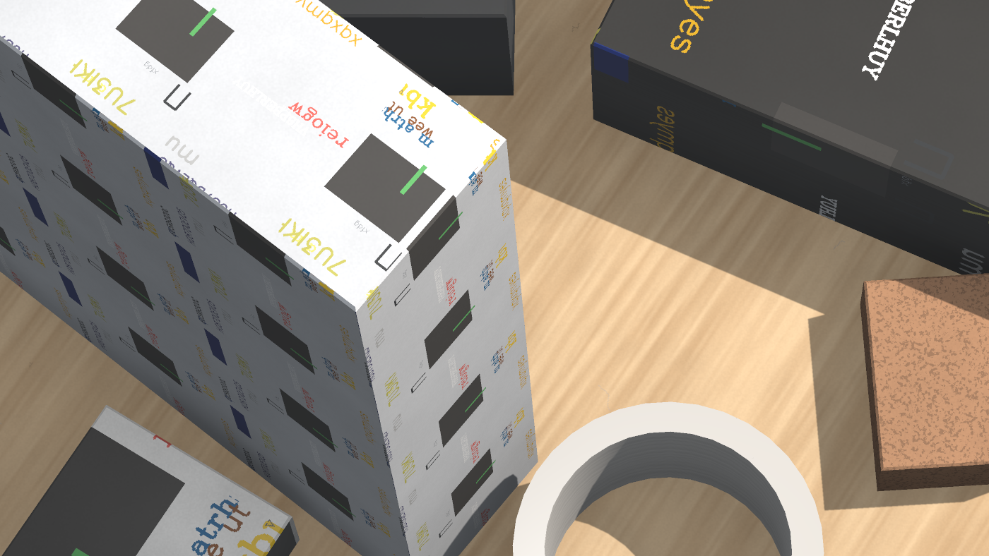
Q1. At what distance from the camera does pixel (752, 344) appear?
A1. Pixel (752, 344) sits about 122.7 centimetres away.

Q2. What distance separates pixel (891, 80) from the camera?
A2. 118.8 centimetres or so.

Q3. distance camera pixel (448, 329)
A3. 102.6 centimetres from the camera.

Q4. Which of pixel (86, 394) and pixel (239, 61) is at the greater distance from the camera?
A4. Probably pixel (86, 394).

